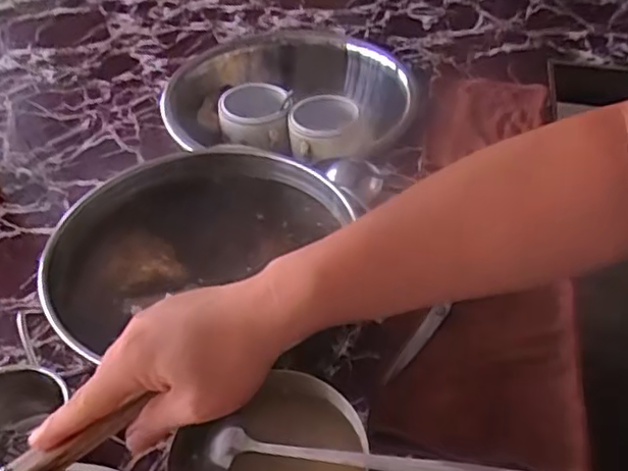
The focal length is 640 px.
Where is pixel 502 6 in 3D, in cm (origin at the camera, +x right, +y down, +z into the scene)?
(41.8, -50.6, 140.6)

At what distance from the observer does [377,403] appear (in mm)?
684

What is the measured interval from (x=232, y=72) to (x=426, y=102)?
374 millimetres

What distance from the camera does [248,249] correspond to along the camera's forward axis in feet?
2.604

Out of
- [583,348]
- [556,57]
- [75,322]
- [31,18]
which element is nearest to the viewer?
[583,348]

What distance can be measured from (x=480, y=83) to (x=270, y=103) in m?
0.383

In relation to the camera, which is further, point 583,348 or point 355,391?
point 355,391

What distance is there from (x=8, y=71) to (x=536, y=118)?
98.3cm

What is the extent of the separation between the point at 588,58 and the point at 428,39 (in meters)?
0.322

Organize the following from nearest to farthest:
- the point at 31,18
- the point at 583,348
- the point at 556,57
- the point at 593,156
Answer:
the point at 593,156 < the point at 583,348 < the point at 556,57 < the point at 31,18

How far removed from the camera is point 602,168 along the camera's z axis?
1.151 ft

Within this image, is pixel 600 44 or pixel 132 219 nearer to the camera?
pixel 132 219

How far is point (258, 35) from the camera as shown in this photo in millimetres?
1297

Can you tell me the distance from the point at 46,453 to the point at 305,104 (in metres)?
0.812

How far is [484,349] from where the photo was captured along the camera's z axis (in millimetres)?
707

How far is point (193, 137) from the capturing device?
1045 mm

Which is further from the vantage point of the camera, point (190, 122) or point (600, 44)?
point (600, 44)

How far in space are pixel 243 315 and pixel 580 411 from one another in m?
0.464

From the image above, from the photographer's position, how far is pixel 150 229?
0.804m

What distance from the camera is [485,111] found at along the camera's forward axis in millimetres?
1157

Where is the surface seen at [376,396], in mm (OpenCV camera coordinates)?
(70, 177, 692)

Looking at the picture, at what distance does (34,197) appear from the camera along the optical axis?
0.966 metres

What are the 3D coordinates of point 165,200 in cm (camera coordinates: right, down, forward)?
(-19.1, -4.5, 83.5)
